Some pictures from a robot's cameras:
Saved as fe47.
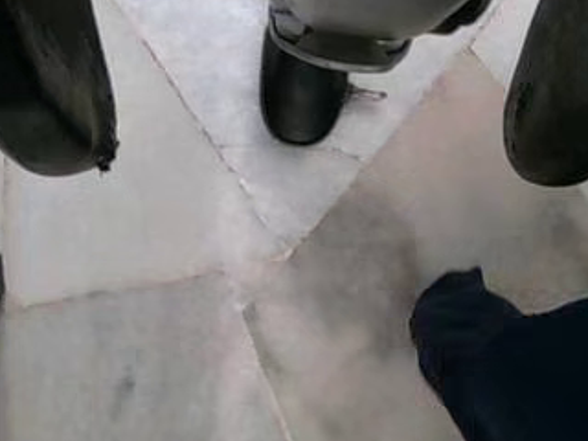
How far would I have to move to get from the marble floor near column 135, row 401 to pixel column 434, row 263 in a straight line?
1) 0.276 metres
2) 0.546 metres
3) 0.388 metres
1

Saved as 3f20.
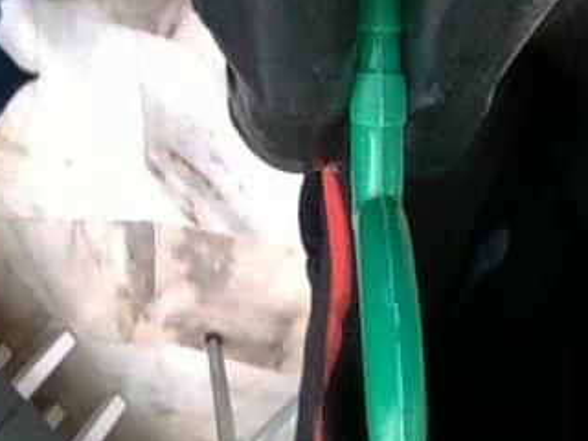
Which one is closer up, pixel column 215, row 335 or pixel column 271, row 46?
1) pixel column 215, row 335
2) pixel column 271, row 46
2

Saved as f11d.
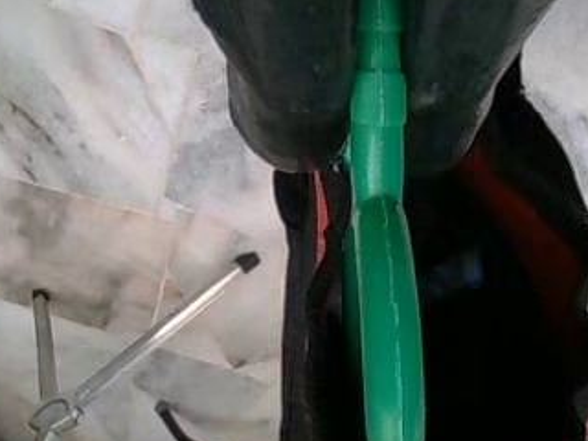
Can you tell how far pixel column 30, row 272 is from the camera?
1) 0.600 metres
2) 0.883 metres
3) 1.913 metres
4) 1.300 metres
4

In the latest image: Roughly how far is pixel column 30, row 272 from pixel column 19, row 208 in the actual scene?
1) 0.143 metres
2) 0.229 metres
1

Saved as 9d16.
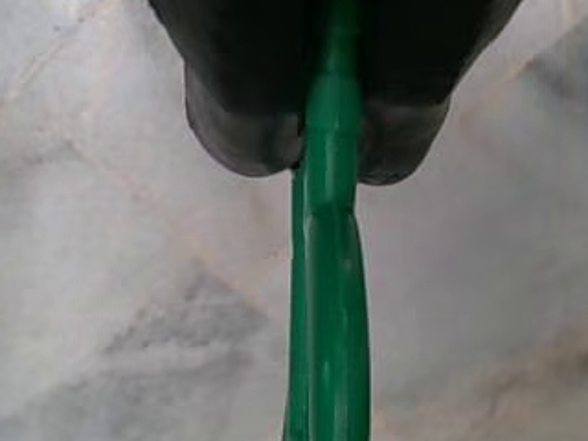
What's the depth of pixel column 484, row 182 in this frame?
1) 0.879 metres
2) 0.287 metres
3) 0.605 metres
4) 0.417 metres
3

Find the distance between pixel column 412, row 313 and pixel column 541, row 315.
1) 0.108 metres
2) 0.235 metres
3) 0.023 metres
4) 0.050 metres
1

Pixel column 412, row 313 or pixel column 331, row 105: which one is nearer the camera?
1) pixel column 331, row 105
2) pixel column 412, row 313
1

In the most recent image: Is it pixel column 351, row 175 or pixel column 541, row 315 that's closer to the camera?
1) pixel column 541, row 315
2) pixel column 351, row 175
2

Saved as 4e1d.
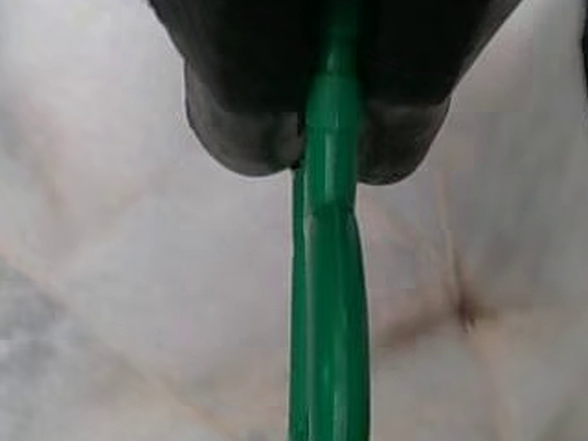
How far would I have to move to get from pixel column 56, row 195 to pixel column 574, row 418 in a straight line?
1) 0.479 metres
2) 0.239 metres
1

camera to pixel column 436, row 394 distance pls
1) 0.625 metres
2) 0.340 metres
1

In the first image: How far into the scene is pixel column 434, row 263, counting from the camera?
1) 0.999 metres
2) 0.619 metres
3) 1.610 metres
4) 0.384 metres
2

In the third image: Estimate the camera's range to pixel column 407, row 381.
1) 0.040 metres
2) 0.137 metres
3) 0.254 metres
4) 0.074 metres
4

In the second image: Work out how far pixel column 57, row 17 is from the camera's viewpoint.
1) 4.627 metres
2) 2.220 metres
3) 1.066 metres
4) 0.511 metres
3

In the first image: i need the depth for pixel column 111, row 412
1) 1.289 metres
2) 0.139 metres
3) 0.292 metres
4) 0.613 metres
4

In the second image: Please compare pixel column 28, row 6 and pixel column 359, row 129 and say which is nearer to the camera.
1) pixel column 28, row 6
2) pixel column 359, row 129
2

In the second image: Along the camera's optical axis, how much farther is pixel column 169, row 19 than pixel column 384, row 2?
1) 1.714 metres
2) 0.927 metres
2

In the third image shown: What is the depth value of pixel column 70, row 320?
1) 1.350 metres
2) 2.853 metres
1

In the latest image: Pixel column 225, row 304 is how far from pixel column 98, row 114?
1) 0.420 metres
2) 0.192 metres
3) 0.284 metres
2

